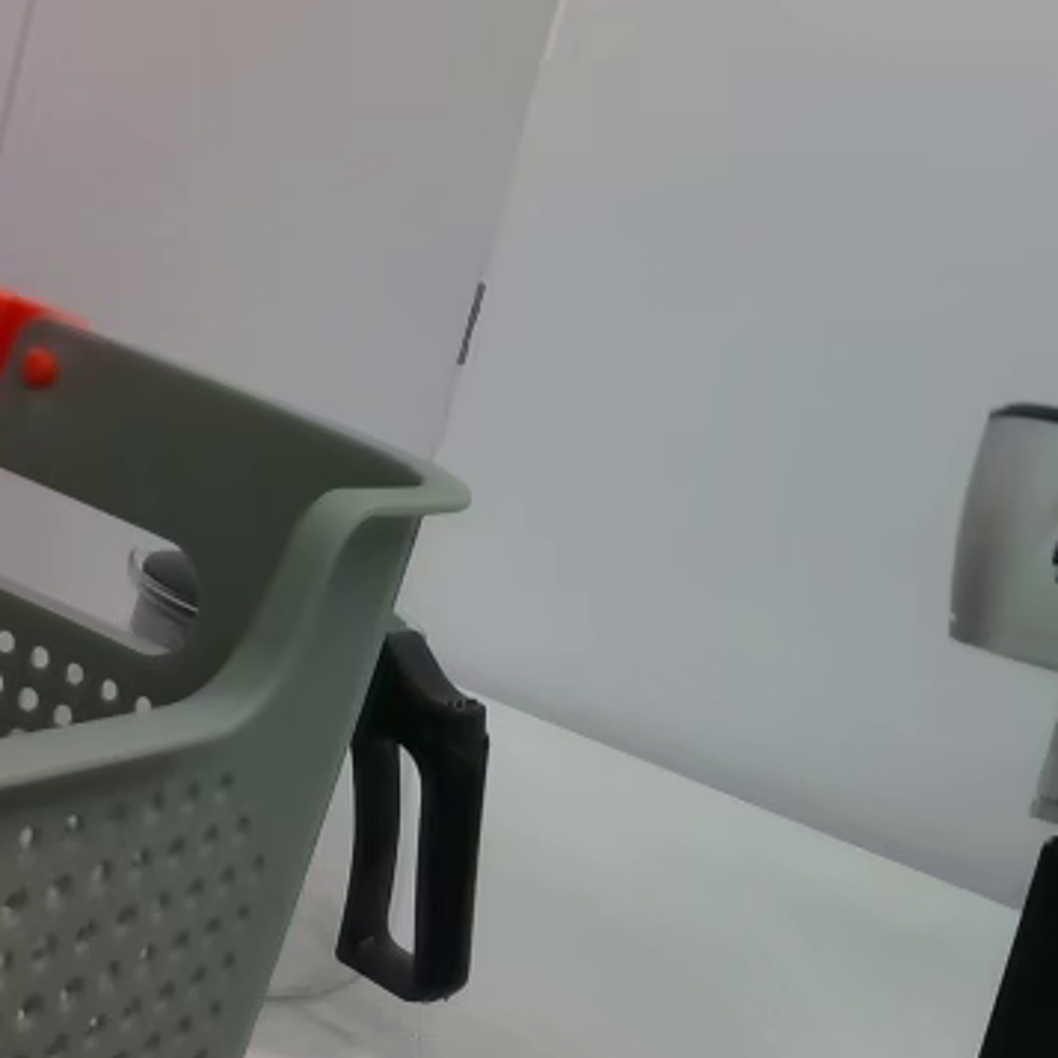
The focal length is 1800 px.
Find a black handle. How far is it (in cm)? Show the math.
Location: (416, 712)
Edges: (398, 996), (427, 648)
Apparent size = √((427 − 398)² + (996 − 648)²) = 349 px
Physical size ≈ 10.5 cm
Depth = focal length × physical size / apparent size = 1800 × 10.5 / 349 = 54.2 cm
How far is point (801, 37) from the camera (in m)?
0.89
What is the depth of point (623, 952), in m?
0.68
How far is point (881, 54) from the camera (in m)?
0.88
